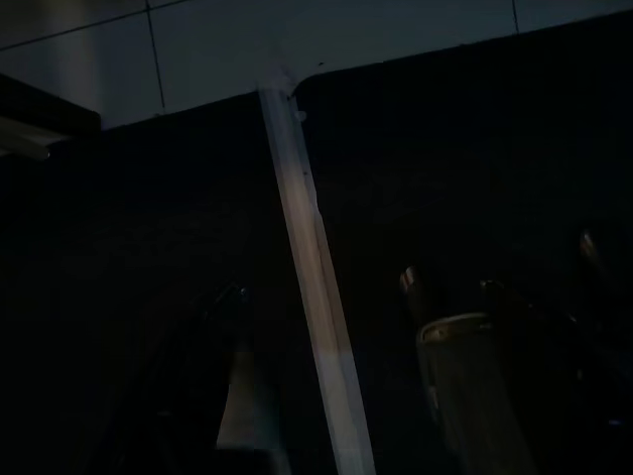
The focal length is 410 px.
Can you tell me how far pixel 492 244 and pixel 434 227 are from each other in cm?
9.1

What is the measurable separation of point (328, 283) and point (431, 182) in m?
0.233

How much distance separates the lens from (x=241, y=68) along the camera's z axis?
69.2cm

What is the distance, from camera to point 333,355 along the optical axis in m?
0.682

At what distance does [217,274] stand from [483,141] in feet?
1.591

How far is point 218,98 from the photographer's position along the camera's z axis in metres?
0.700

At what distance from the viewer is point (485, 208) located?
633 mm

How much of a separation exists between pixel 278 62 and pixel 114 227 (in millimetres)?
410

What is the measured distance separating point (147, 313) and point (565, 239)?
0.703m

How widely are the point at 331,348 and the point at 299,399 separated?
0.344ft

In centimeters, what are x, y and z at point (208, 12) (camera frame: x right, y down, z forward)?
(-18.5, -38.4, 70.0)

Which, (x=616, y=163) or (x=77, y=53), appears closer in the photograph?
(x=616, y=163)

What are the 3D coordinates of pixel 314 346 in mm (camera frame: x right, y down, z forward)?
(-2, 182, 685)

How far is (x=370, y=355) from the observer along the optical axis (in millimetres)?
671

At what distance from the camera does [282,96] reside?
68.0cm

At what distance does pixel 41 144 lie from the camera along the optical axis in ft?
2.471

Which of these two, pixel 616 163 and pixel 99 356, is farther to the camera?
pixel 99 356

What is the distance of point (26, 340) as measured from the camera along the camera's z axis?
771 mm

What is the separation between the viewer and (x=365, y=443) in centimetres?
67.9

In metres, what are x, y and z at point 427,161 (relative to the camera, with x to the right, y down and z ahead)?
(0.176, -0.119, 0.644)
